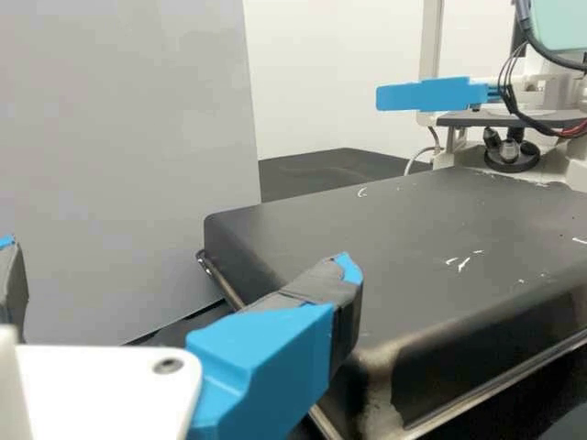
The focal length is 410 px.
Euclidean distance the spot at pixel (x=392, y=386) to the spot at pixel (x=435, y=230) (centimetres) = 17.5
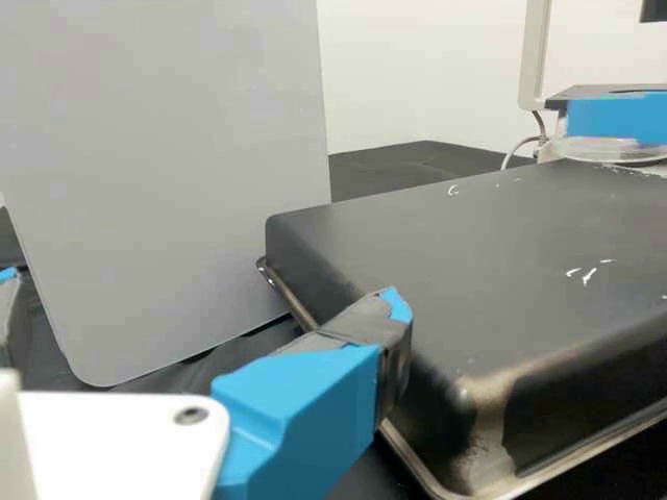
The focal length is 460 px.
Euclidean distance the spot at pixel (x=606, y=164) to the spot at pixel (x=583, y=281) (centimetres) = 29.2
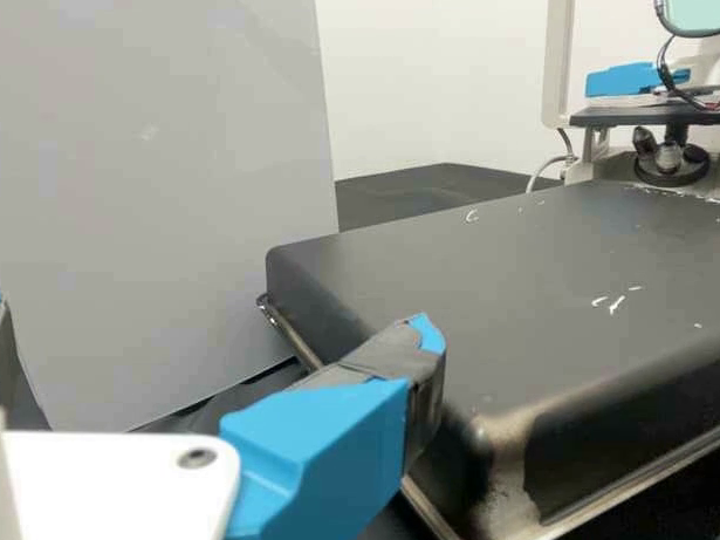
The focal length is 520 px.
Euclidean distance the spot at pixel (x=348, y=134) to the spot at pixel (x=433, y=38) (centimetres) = 32.5
